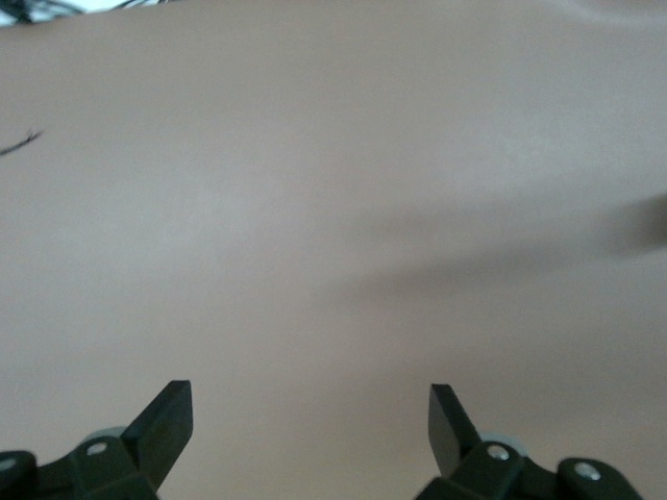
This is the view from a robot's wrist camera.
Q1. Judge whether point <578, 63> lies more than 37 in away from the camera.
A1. no

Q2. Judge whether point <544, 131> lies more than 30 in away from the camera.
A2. no

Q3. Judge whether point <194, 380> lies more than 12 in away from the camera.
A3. yes

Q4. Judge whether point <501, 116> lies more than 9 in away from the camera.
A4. yes

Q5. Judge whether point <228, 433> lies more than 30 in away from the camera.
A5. no

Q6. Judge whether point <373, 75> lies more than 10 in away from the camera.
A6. yes

